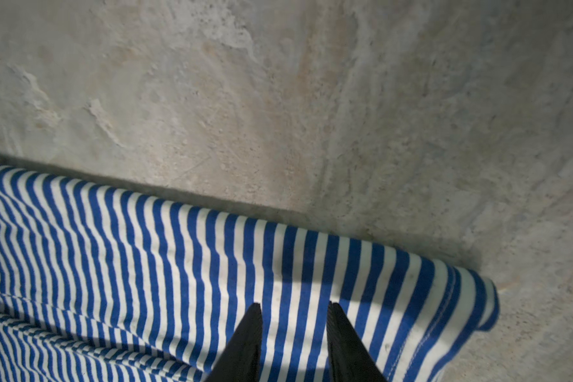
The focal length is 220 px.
> The cloth located at <120, 280> is on the left or the right of the end effector?
Going by the photo, left.
> What is the projected distance from the fingertips to the cloth located at <120, 280> along the approach direction (mm)? Roughly is fine.
Approximately 34 mm.
